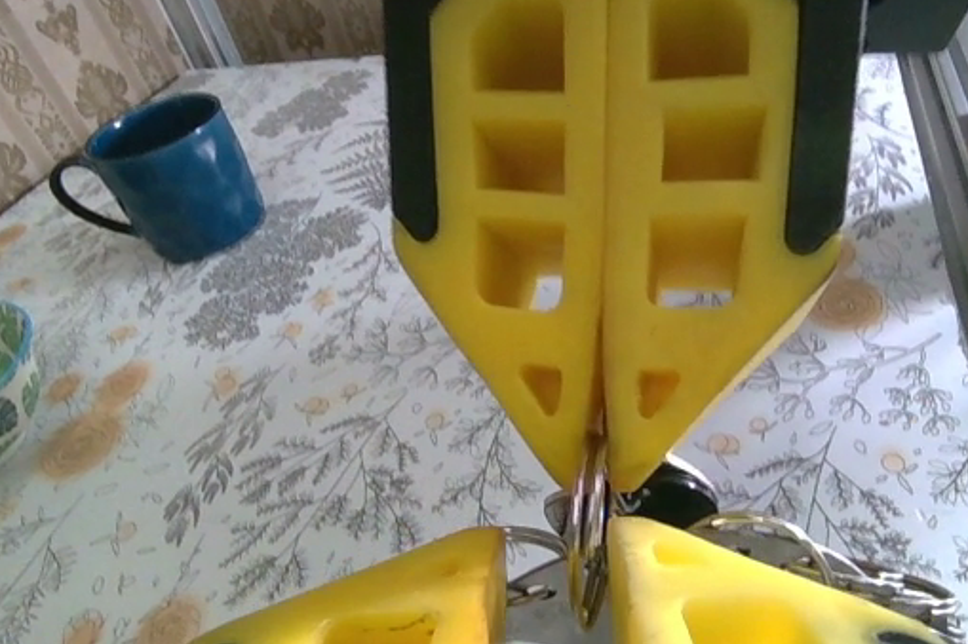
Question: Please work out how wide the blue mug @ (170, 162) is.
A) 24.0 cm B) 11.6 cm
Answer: B

